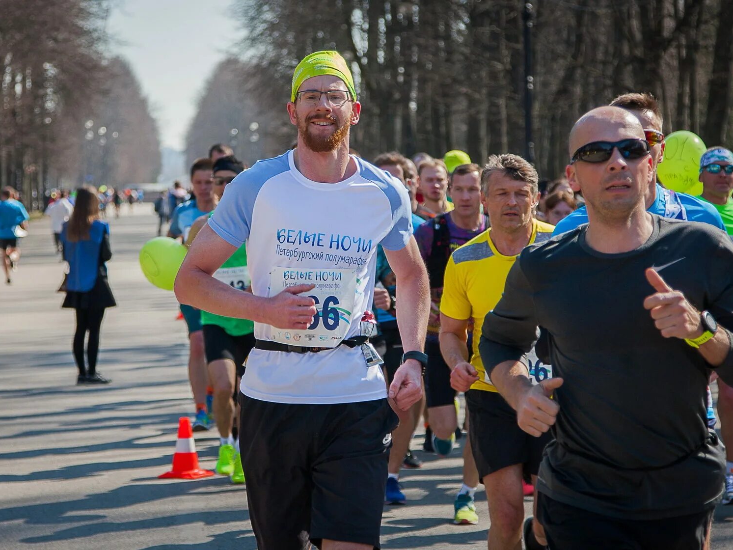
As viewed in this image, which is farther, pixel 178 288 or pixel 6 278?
pixel 6 278

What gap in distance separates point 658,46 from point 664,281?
2039 centimetres

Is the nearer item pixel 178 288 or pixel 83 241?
pixel 178 288

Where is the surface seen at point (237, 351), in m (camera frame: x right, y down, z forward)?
(-0.85, 0.51, 7.81)

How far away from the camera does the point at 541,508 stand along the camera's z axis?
3.51 m

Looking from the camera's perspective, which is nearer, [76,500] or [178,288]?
[178,288]

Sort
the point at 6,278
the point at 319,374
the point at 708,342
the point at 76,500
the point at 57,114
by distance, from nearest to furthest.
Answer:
the point at 708,342 < the point at 319,374 < the point at 76,500 < the point at 6,278 < the point at 57,114

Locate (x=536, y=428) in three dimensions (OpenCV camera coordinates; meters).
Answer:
(0.46, 0.42, 3.20)

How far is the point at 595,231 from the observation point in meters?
3.30

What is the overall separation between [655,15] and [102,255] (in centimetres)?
1360

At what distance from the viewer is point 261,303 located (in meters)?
3.81

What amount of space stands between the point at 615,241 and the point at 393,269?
130 cm

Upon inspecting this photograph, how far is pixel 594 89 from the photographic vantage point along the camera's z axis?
92.5 feet

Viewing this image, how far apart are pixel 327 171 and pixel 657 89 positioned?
20.1 metres

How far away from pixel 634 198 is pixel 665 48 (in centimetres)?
1983

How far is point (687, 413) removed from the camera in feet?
10.4

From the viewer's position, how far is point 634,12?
26.9 m

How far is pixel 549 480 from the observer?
3437 mm

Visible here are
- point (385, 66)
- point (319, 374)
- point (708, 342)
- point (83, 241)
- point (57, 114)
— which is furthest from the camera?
point (57, 114)

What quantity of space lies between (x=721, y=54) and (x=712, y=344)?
18869 mm

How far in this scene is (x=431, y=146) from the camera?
38.4 meters

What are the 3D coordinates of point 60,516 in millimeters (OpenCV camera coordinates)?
(-1820, 1434, 7000)

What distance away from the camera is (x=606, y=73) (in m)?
25.6
